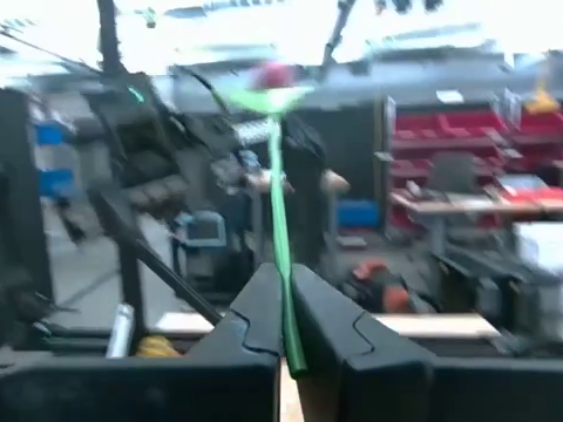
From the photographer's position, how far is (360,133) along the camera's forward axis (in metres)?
4.761

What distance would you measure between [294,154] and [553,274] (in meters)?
2.122

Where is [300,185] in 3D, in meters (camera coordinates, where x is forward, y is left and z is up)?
(0.690, -0.033, 0.045)

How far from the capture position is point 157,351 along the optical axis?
0.592 metres

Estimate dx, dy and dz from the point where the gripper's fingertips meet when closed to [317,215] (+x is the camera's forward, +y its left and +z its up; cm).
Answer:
(59.0, -6.2, 1.1)

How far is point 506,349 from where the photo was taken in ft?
2.392

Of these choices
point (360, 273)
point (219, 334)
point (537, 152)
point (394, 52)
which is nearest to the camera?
point (219, 334)

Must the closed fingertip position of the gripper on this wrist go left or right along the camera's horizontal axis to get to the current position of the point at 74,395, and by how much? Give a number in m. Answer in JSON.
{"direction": "left", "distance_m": 0.021}

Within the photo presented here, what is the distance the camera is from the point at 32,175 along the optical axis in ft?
9.011

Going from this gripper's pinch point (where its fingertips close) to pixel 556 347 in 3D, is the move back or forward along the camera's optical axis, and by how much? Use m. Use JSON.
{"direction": "forward", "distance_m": 0.602}

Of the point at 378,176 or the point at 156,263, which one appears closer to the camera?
the point at 156,263

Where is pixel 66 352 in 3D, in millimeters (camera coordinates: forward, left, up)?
(744, 445, -293)

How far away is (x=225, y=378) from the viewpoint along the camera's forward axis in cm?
3.4

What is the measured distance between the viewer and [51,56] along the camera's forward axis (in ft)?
13.059

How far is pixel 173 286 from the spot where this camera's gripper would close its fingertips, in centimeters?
65.3

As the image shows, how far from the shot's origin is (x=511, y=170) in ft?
14.291

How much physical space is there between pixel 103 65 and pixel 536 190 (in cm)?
345.4

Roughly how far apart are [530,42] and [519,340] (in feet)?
16.127

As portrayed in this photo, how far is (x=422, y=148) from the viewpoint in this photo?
4522 mm

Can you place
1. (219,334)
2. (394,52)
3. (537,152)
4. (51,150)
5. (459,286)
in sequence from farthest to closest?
(394,52), (537,152), (51,150), (459,286), (219,334)

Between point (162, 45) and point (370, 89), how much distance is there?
2531mm

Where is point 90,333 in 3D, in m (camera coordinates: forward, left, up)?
(0.796, 0.419, -0.269)

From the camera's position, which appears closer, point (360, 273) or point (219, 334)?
point (219, 334)

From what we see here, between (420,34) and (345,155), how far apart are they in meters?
1.688

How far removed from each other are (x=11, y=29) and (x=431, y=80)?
15.238 feet

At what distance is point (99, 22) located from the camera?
0.670 meters

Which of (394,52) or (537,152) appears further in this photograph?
(394,52)
